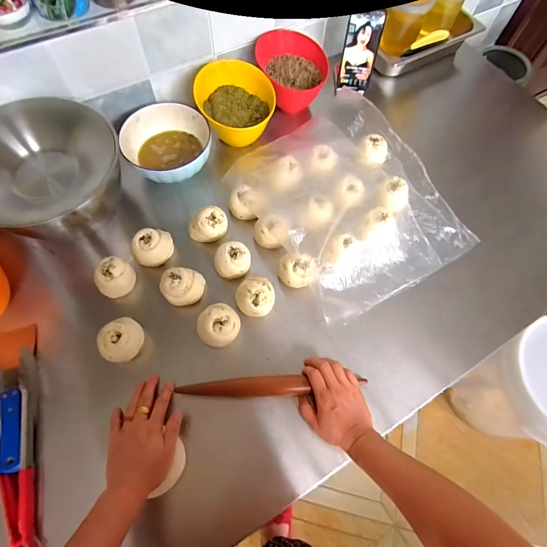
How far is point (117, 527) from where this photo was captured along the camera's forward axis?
400 mm

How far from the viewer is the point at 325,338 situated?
624mm

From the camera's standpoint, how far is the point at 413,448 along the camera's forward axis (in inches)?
48.53

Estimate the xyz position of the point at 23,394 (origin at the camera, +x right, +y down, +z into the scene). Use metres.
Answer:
(-0.379, 0.183, 0.513)

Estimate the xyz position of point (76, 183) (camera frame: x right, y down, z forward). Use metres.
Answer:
(-0.358, -0.163, 0.615)

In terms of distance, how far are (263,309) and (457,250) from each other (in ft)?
1.354

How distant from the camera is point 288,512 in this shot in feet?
3.602

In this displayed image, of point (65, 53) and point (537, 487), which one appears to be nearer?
point (65, 53)

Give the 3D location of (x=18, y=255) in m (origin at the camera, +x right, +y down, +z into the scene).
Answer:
(-0.525, -0.037, 0.697)

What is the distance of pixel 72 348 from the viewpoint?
728 millimetres

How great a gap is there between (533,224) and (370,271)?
38.9cm

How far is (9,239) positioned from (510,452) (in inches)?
64.87

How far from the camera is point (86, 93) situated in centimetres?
66.1

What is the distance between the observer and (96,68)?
2.095ft

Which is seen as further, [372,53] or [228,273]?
[372,53]

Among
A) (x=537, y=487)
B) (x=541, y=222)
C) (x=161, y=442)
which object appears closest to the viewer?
(x=161, y=442)

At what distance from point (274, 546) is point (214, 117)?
3.494 ft

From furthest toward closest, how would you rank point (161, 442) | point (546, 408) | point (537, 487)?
point (537, 487) → point (546, 408) → point (161, 442)

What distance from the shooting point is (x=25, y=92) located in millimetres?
629

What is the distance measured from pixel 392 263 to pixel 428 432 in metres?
0.916

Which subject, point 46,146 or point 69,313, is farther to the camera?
point 69,313

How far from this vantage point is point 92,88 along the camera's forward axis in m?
0.662

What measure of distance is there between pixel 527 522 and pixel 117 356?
1454 mm
